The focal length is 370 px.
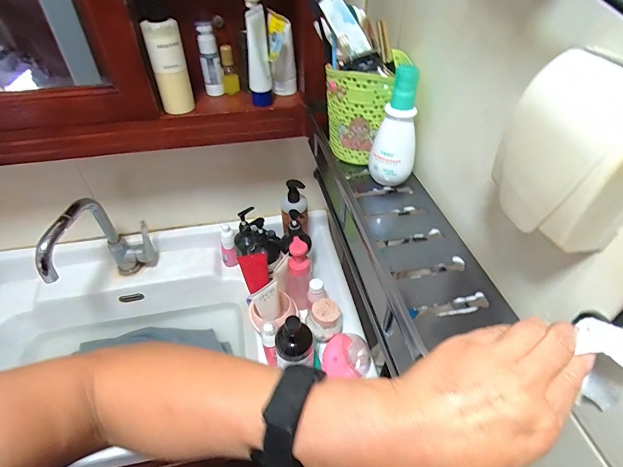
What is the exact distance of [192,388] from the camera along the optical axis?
253 mm

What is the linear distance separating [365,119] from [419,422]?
1.311ft

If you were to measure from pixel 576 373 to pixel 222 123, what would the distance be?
588 mm

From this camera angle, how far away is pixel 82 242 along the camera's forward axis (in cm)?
86.8

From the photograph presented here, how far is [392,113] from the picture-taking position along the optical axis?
472 mm

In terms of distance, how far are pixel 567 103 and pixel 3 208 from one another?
93.1cm

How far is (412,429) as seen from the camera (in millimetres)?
213

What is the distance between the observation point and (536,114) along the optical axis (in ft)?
0.88

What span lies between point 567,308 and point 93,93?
25.61 inches

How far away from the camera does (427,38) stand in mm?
512

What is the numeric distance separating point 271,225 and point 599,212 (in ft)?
2.45

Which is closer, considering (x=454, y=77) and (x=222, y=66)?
(x=454, y=77)

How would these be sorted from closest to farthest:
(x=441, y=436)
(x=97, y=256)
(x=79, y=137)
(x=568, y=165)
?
(x=441, y=436) → (x=568, y=165) → (x=79, y=137) → (x=97, y=256)

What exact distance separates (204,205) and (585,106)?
30.50 inches

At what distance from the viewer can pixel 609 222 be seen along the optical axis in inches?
10.07

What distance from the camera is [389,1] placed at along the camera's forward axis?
0.60 meters

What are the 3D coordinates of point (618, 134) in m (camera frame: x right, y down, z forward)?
(0.181, -0.058, 0.217)

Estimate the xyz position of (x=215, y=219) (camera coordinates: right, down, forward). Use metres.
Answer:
(-0.245, -0.035, 0.938)

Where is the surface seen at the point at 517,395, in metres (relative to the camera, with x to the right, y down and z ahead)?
(0.120, 0.095, 0.215)

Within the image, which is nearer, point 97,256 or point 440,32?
point 440,32

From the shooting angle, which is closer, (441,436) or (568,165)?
(441,436)

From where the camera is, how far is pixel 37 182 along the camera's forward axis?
681mm

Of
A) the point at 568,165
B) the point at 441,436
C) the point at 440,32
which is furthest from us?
the point at 440,32
